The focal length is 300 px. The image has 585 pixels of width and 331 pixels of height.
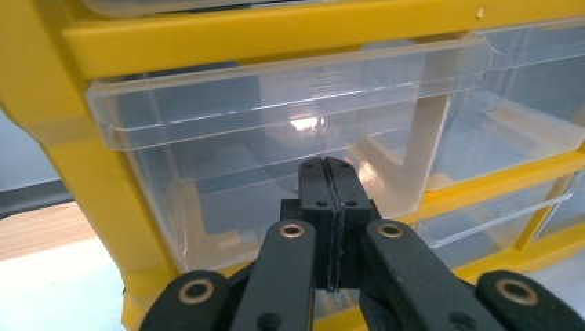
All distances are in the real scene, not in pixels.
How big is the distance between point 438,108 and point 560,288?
22.7cm

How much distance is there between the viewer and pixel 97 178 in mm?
85

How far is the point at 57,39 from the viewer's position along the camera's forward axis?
6.4cm

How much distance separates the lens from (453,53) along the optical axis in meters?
0.105

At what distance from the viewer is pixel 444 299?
0.053m

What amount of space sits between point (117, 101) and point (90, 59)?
1.1 cm

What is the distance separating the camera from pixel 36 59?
63 millimetres

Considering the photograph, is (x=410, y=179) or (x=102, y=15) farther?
(x=410, y=179)

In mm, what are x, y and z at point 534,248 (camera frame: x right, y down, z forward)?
(196, 68, 241)

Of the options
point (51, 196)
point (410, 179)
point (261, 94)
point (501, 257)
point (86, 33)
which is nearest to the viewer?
point (86, 33)

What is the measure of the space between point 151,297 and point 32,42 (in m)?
0.093

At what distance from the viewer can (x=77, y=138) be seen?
7.6 cm

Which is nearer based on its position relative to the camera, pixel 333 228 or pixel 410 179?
pixel 333 228

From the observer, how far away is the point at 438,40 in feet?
0.341

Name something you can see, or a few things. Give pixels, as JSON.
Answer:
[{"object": "clear drawer", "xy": [276, 166]}]

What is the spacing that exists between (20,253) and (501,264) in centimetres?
44.0

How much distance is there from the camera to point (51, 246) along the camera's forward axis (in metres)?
0.301

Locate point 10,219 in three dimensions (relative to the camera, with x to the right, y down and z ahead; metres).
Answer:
(-0.327, 0.063, 0.344)
